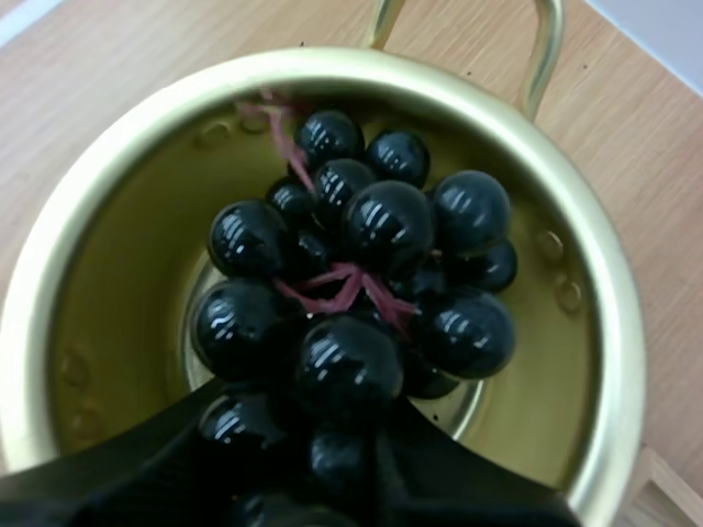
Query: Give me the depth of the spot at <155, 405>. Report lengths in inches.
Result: Looks like 5.8 inches.
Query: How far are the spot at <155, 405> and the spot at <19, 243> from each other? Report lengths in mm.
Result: Somewhere around 103 millimeters.
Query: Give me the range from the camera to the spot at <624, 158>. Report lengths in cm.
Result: That's 19.4 centimeters.
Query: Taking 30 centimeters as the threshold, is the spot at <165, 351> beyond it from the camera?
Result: no
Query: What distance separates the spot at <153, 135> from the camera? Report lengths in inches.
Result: Approximately 4.6 inches.
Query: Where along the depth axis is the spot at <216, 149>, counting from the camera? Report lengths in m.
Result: The camera is 0.134 meters from the spot at <216, 149>.
